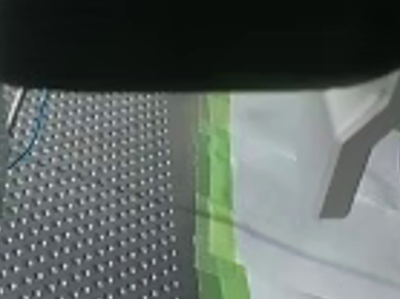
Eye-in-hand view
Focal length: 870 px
Q1. What's the distance from my viewpoint to the green tape at pixel (217, 228) (inches)? Just the number.
A1. 33.1

Q2. What's the range from the camera to pixel (251, 286) (inches)? Just the number.
A2. 31.4

Q3. Is pixel (349, 288) more remote from the camera than pixel (101, 259)?
A3. yes

